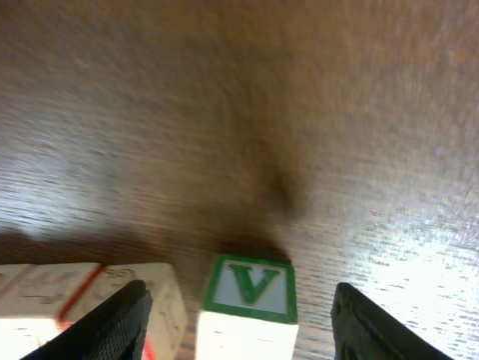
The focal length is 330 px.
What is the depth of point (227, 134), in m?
0.106
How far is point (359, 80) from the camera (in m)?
0.095
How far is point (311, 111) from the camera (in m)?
0.100
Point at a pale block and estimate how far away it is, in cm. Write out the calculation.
Location: (246, 324)
Endpoints: (203, 307), (297, 311)
Apparent size = √((297 − 203)² + (311 − 307)²) = 94 px
Real size ≈ 2.9 cm
Distance = focal length × real size ÷ apparent size = 330 × 2.9 ÷ 94 = 10.2 cm
